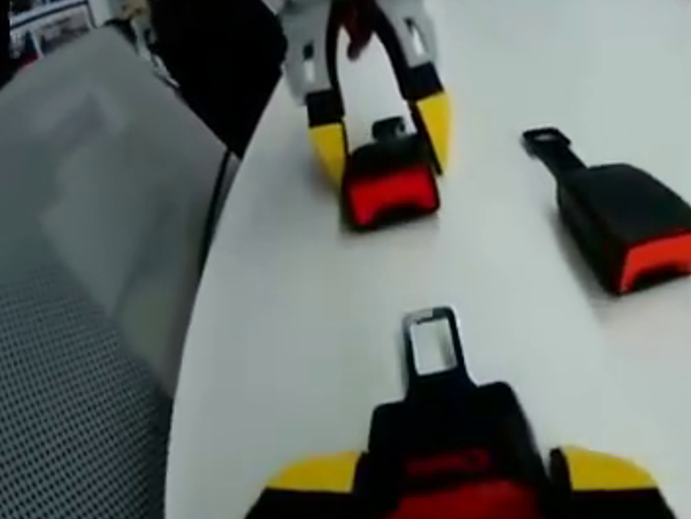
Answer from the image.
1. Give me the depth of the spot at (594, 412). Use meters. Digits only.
0.115
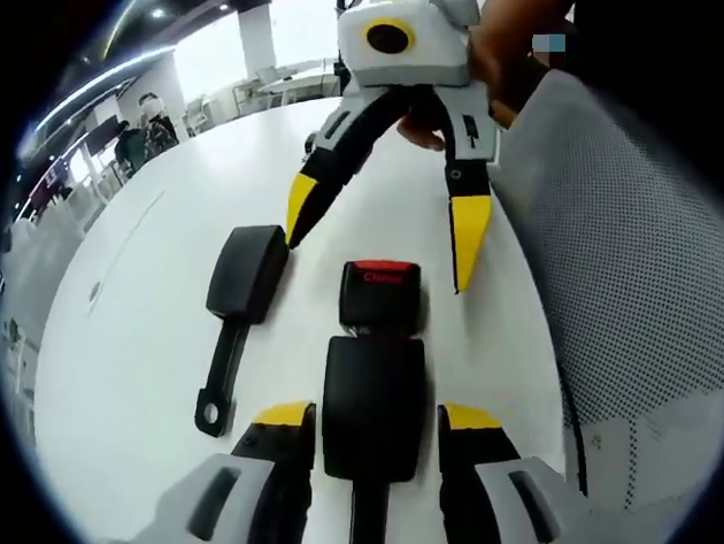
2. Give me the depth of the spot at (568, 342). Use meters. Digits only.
0.126
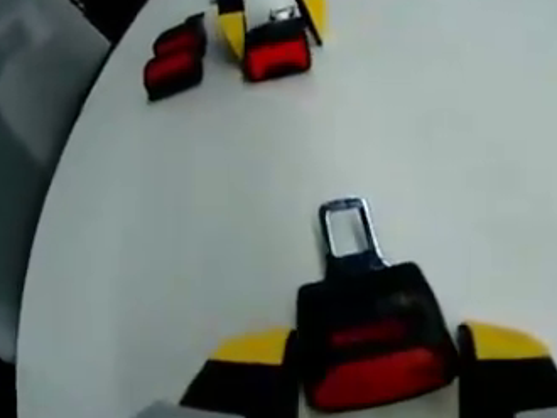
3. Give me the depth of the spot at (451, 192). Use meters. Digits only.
0.159
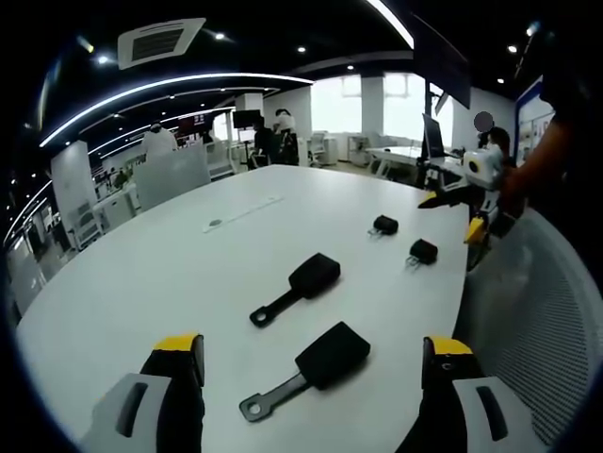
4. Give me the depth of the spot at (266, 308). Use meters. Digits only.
0.266
